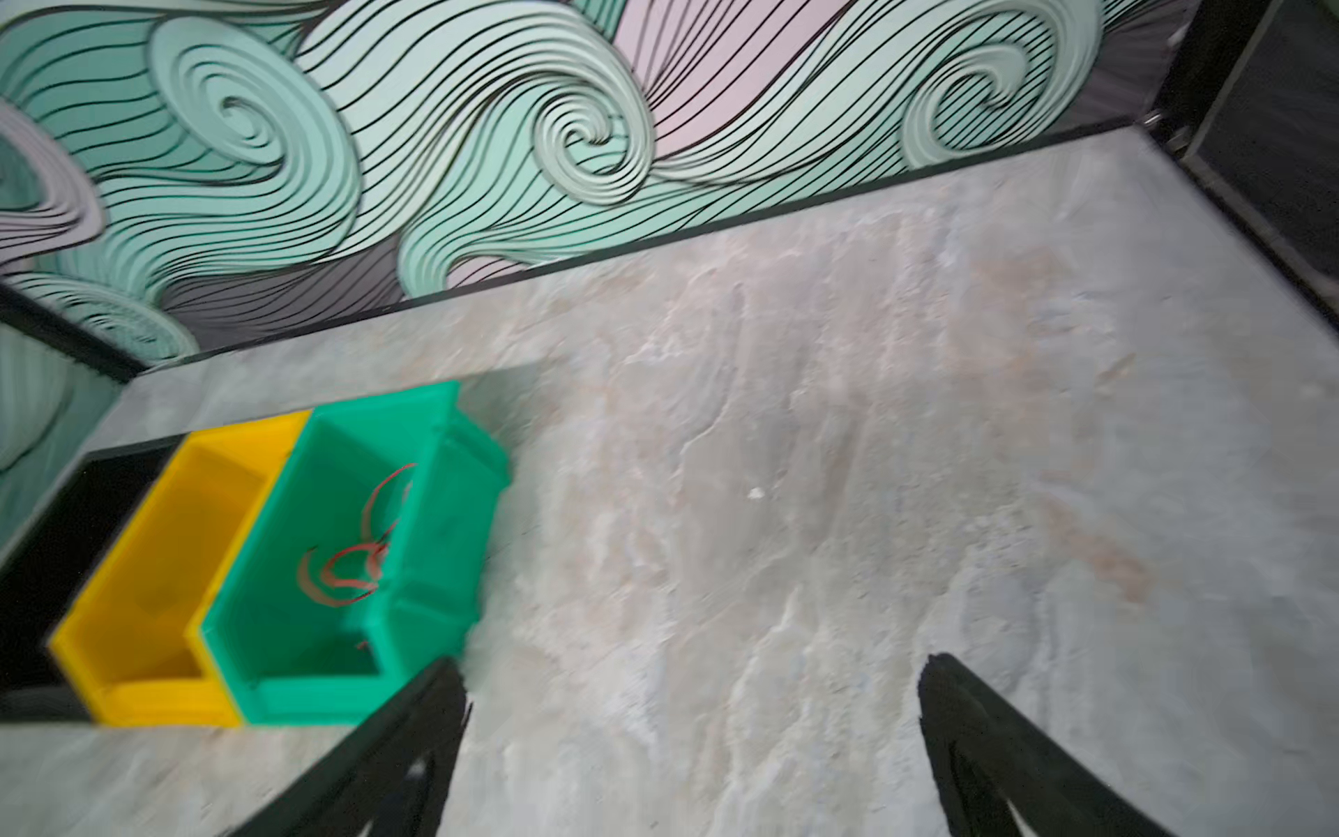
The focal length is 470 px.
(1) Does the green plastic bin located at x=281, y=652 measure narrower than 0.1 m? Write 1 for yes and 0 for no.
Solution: 0
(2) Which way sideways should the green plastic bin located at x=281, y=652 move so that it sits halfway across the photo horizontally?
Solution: Right
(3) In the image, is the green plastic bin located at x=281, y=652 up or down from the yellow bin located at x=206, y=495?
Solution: Down
